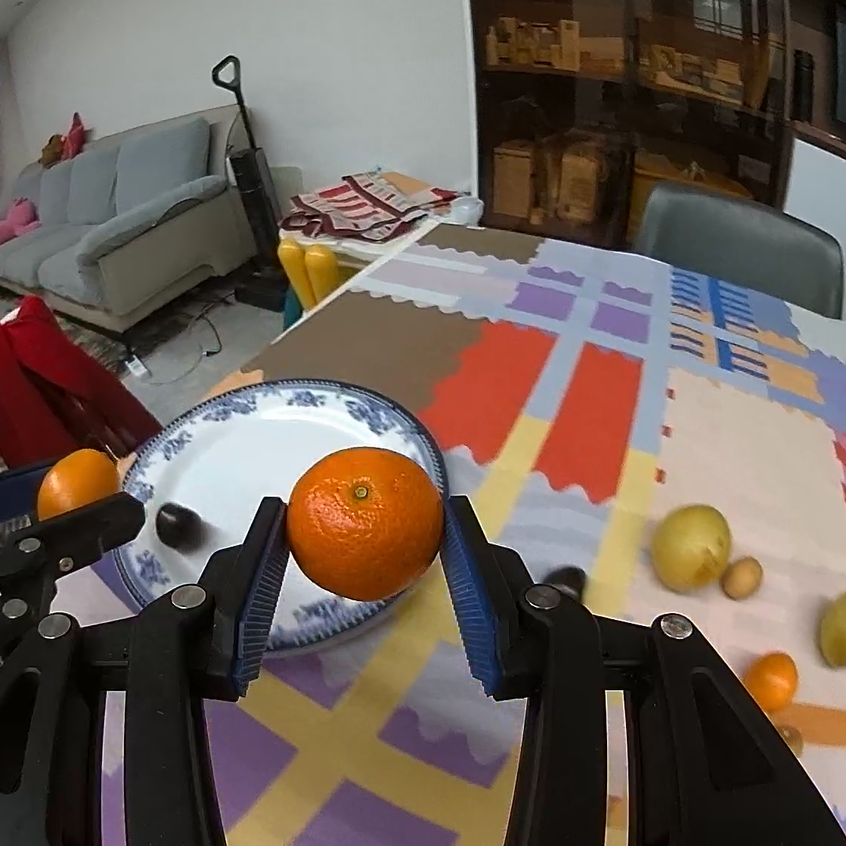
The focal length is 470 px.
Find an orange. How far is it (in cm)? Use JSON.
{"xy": [363, 516], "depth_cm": 10.2}
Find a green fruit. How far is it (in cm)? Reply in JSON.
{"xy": [690, 543], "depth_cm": 18.5}
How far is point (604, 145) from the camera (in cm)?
104.1
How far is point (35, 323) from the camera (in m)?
0.42
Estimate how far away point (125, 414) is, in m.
0.47
